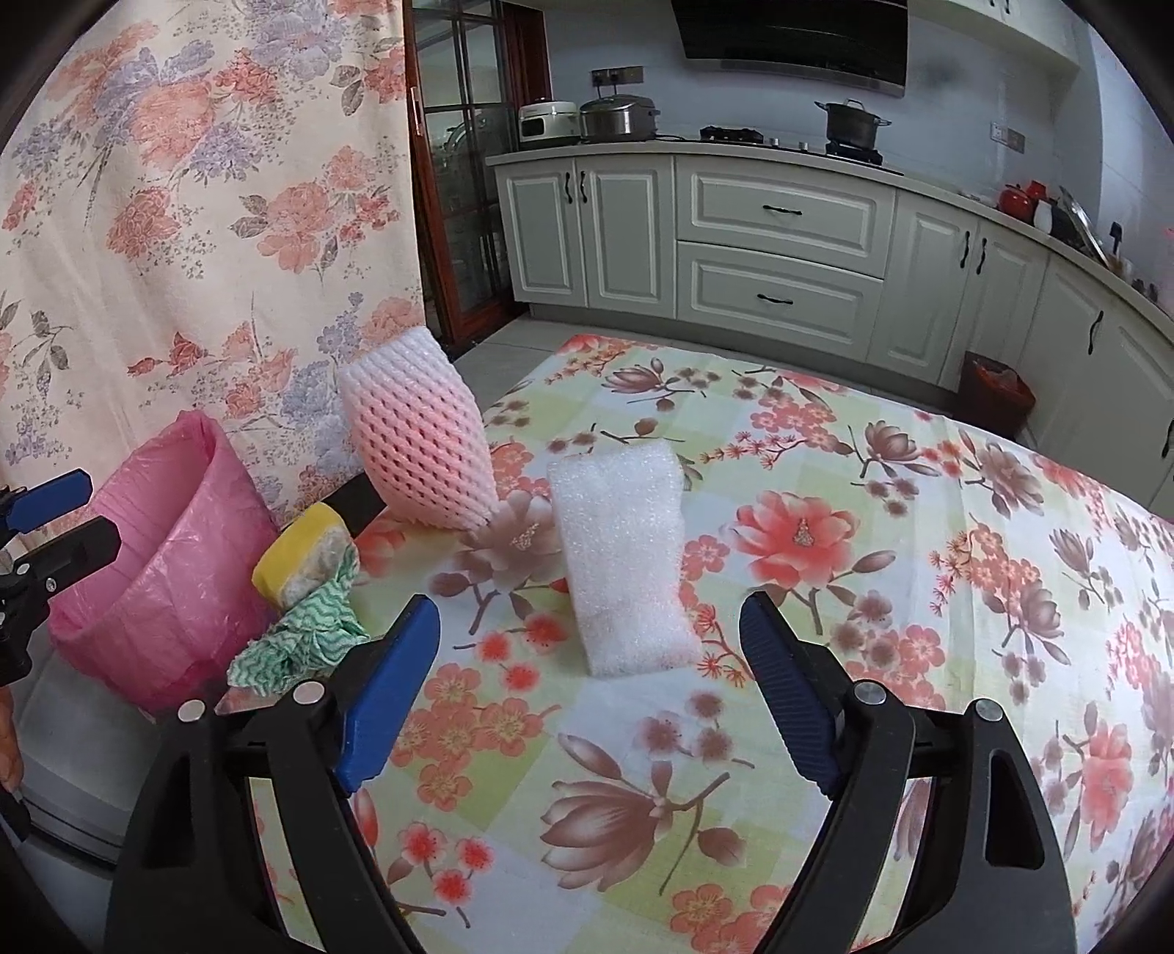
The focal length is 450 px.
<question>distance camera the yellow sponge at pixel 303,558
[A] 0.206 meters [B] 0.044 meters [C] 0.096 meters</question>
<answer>[A] 0.206 meters</answer>
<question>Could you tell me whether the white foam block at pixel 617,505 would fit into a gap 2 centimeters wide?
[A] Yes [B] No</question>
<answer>[B] No</answer>
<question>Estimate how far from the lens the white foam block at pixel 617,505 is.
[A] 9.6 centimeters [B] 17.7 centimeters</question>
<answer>[B] 17.7 centimeters</answer>
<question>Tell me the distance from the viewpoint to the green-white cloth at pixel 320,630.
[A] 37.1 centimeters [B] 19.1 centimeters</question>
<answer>[B] 19.1 centimeters</answer>
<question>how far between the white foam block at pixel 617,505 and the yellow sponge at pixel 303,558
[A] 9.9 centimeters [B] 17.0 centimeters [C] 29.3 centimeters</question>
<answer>[B] 17.0 centimeters</answer>
